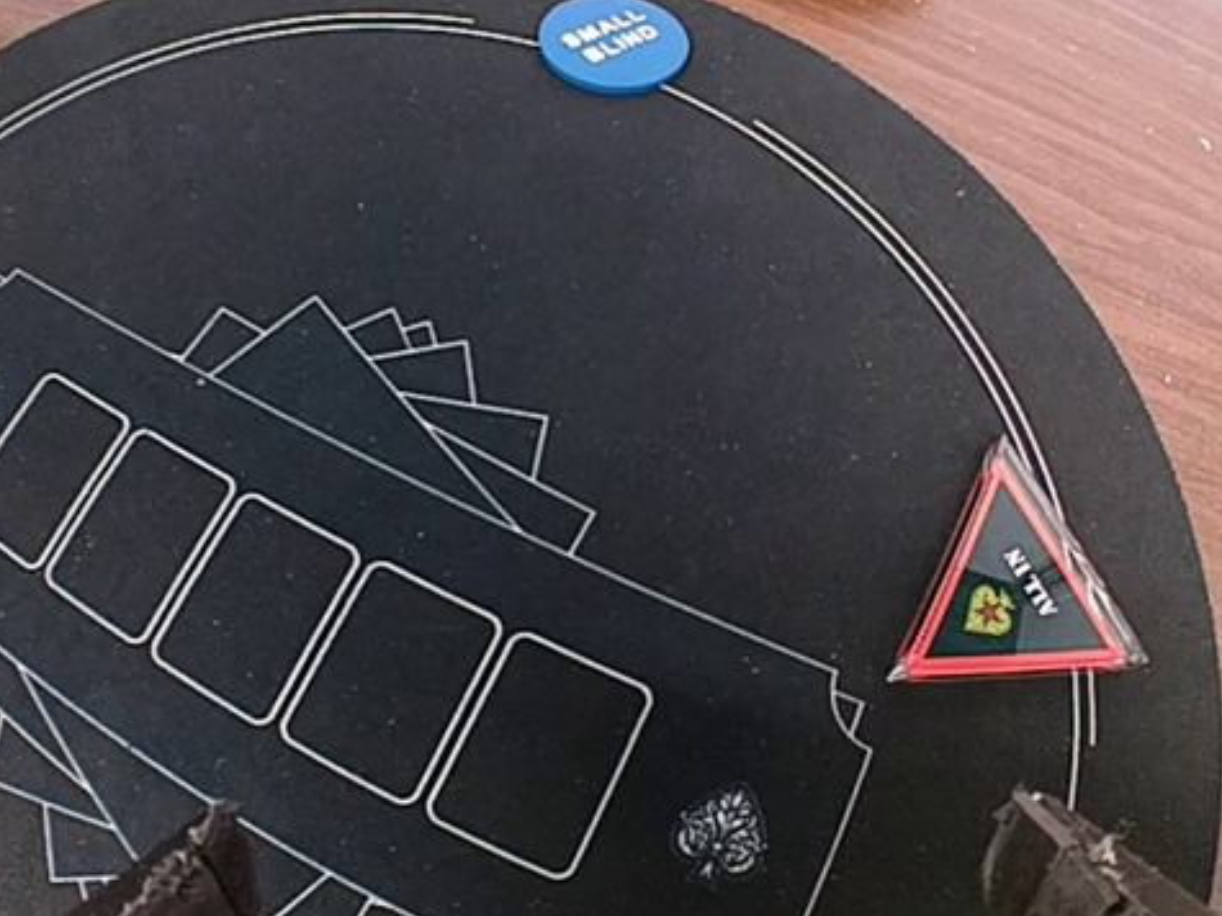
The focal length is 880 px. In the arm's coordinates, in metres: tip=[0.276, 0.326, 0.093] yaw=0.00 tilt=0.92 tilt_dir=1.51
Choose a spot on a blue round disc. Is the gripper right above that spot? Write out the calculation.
Blue round disc: at (608, 42)
Spot straight below the gripper: (597, 857)
Error right in the picture ≈ 0.002 m
Error up in the picture ≈ 0.233 m
Picture right, in the arm's axes = (cos(yaw), sin(yaw)) = (cos(0.00), sin(0.00)) = (1.000, 0.000)
Picture up, in the arm's axes = (-sin(yaw), cos(yaw)) = (0.000, 1.000)
Move = error right · picture right + error up · picture up = 0.002 · (1.000, 0.000) + 0.233 · (0.000, 1.000) = (0.002, 0.233) m
Target = tip + move = (0.276, 0.326) + (0.002, 0.233) = (0.278, 0.559) m
Length of the move = √(0.002² + 0.233²) = 0.233 m
Lined up (within 0.02 m)? 0.233 ≥ 0.02, so no
